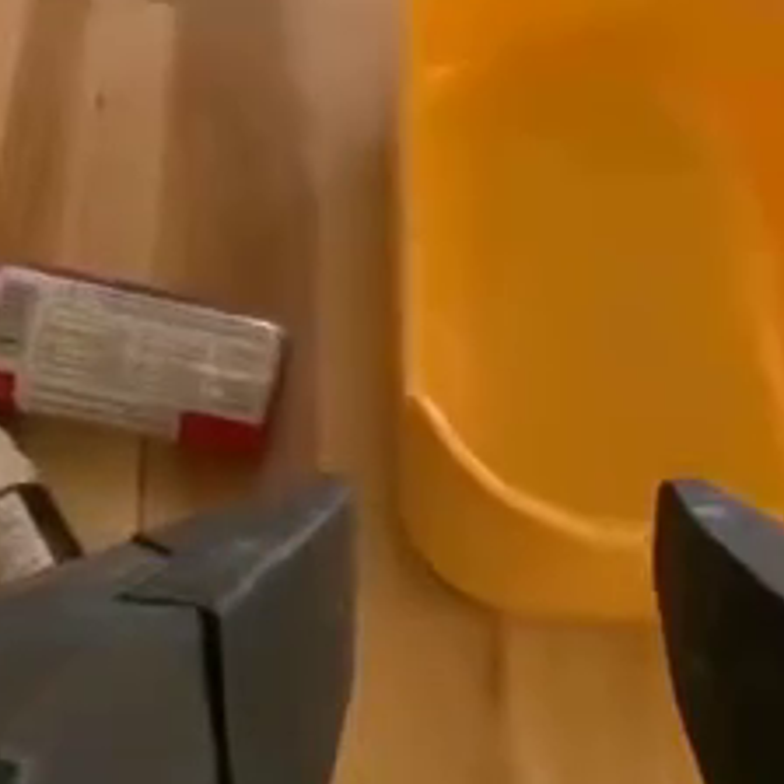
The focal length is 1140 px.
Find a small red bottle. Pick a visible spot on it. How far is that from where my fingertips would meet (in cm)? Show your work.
Where the fingertips would meet: at (522, 520), depth ≈ 10.9 cm
Small red bottle: at (54, 344), depth ≈ 24.9 cm
Forward = object depth - fingertip depth = 24.9 - 10.9 = 14.0 cm
Right of the fingertips ≈ -9.0 cm
Down from the fingertips ≈ -1.5 cm
Total distance = sqrt(forward^2 + right^2 + down^2) = sqrt(14.0^2 + (-9.0)^2 + (-1.5)^2) = 16.7 cm
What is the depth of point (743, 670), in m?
0.083
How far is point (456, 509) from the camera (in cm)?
22.1
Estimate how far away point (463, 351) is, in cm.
30.8
